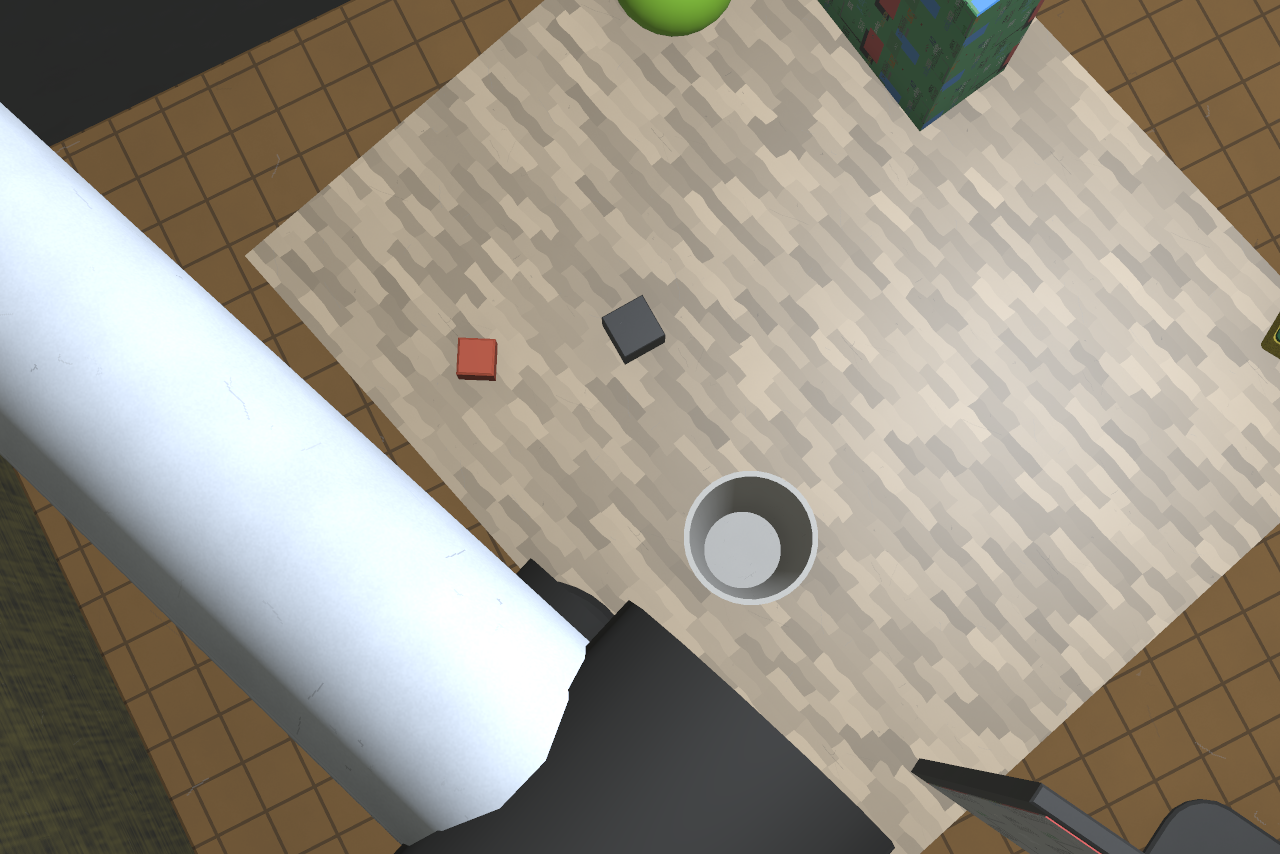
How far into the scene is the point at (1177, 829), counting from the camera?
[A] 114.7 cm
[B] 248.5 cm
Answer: [A] 114.7 cm
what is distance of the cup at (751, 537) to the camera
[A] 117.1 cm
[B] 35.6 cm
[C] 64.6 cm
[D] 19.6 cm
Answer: [A] 117.1 cm
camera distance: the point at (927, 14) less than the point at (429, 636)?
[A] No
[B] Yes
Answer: [A] No
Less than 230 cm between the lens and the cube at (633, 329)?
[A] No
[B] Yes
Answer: [B] Yes
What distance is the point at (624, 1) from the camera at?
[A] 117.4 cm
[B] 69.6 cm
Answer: [A] 117.4 cm
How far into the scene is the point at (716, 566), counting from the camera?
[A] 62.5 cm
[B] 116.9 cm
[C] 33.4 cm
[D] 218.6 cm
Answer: [B] 116.9 cm
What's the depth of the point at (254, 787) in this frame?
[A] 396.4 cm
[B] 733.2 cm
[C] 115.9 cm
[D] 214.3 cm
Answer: [C] 115.9 cm
